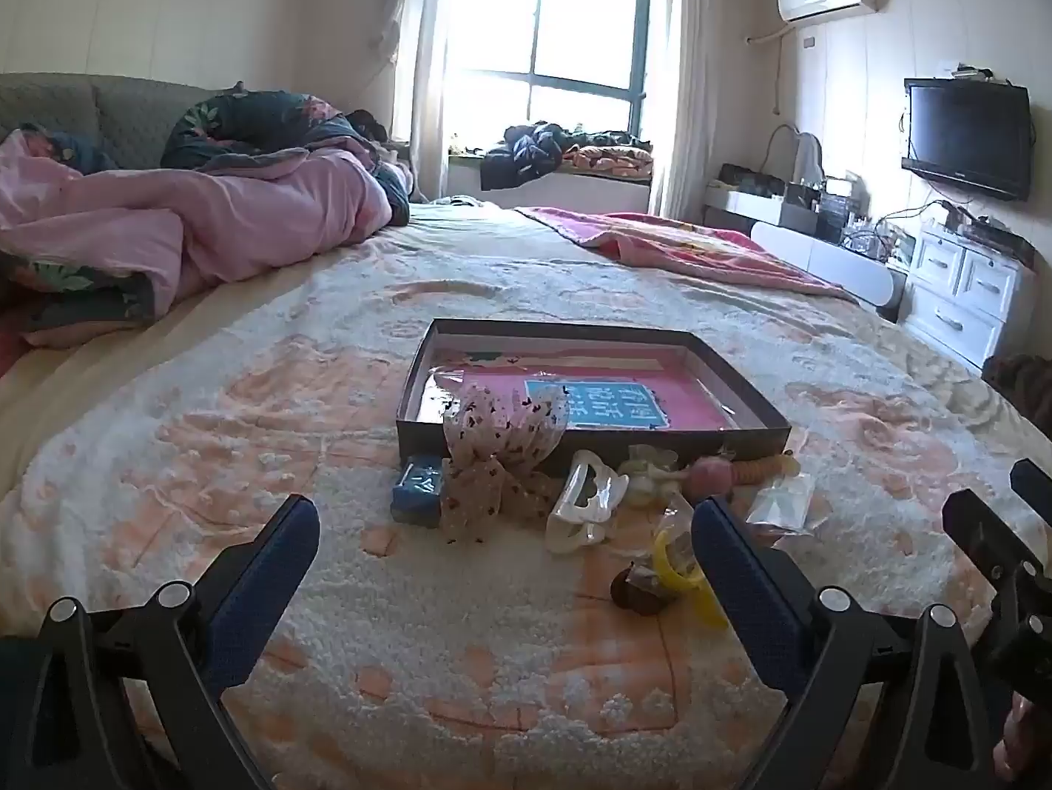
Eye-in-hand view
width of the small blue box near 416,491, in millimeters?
Around 28 mm.
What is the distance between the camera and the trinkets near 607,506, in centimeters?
Around 25 cm.
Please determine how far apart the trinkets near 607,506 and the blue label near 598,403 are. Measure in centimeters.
Around 17 cm.
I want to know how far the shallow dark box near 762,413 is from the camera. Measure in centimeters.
Around 35 cm.
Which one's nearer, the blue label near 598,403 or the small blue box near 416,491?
The small blue box.
